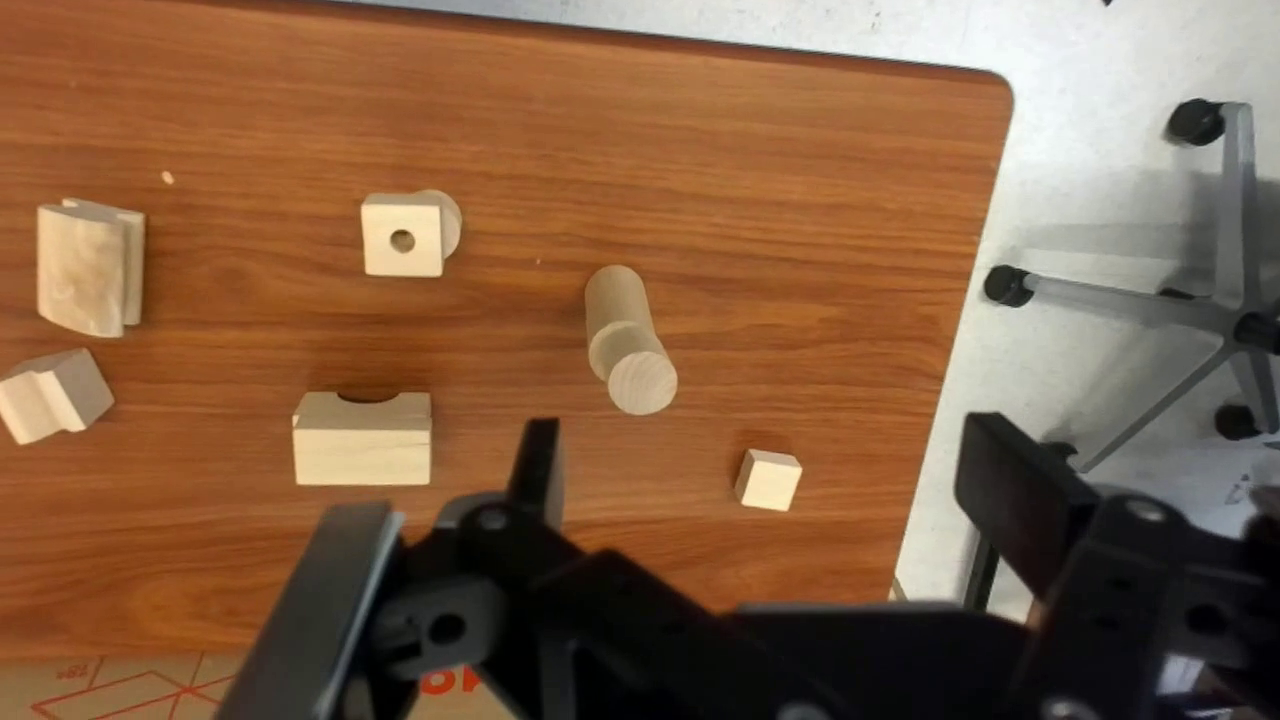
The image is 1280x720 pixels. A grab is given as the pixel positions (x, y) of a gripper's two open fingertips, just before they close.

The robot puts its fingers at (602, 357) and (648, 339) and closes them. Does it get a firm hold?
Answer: No

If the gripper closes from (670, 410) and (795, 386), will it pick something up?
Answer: No

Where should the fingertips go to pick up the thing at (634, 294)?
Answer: [[569, 369], [680, 326]]

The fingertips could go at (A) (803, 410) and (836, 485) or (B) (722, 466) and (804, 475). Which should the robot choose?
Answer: B

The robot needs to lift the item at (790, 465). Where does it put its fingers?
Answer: [[722, 468], [803, 478]]

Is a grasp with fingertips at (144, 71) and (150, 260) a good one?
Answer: No

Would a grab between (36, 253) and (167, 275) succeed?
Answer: Yes

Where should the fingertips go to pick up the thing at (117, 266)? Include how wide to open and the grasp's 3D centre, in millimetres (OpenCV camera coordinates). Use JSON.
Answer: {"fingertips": [[87, 159], [91, 349]], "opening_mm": 89, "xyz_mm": [-248, -46, 330]}

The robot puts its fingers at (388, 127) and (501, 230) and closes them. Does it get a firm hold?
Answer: No

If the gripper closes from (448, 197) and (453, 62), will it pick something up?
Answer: No

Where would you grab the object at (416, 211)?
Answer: [[350, 222], [471, 228]]

